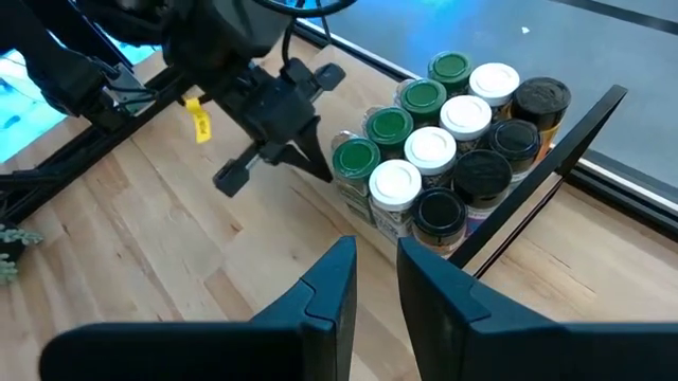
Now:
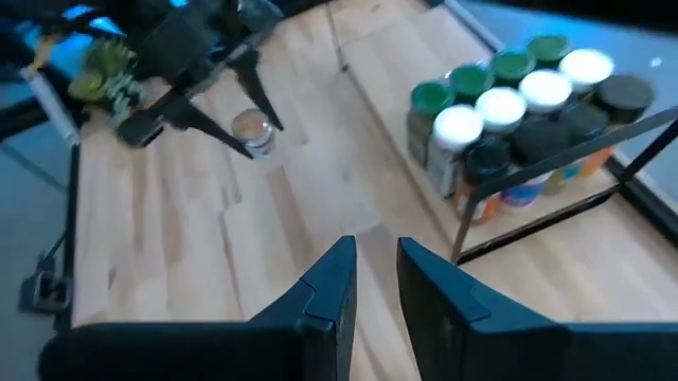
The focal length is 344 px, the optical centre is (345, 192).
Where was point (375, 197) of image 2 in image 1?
hidden
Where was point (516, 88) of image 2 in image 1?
[438, 122]
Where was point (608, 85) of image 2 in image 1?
[522, 93]
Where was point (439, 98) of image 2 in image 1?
[365, 159]
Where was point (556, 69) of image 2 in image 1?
[467, 90]
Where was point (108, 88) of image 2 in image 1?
out of view
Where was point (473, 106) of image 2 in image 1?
[402, 157]
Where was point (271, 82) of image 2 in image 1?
[178, 174]
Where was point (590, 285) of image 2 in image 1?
[576, 286]
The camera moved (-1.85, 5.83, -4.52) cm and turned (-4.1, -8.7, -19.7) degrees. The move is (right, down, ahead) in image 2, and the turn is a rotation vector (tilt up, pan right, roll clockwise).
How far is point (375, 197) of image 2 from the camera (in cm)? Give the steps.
Same point in image 1: hidden, so can't triangulate
Depth ≈ 48.0 cm
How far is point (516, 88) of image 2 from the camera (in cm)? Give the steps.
Same point in image 1: (438, 122)
Lens distortion: small
With the camera's turn undone = (438, 122) rotated by (4.1, 8.7, 19.7) degrees = (522, 139)
Disparity in y = 139 - 88 = 51 px
Pixels from centre = 139 - 192 = -53 px
Depth = (focal length * move down - pixels from centre * move ahead) / disparity = (344 * 5.83 - (-53) * (-4.52)) / 51 = (2005.52 - 239.56) / 51 = 1765.96 / 51 = 34.6 cm
